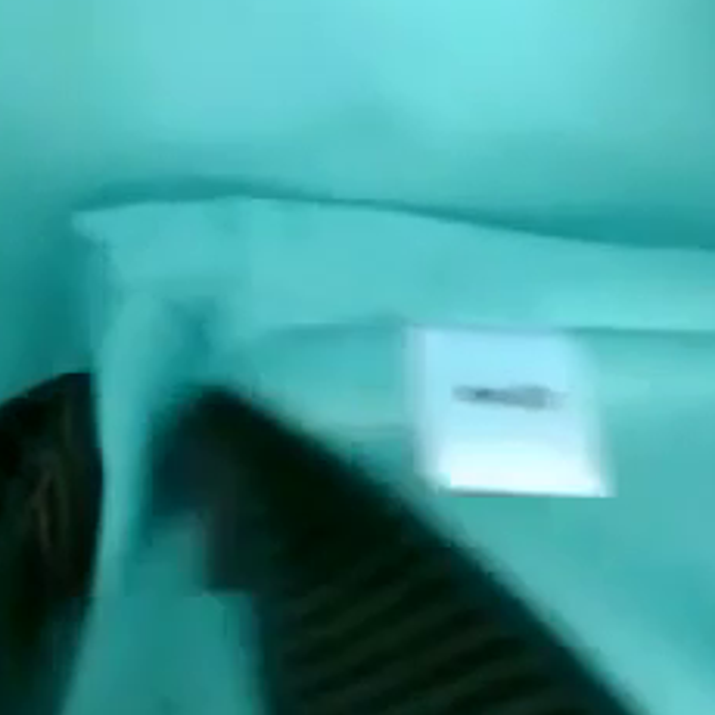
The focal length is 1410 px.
### Tell me the width of the white label in the real world. Roughly is fine.
18 mm

### How far off is the white label from whoever took this picture?
a: 1177 mm
b: 580 mm
c: 286 mm
d: 141 mm
d

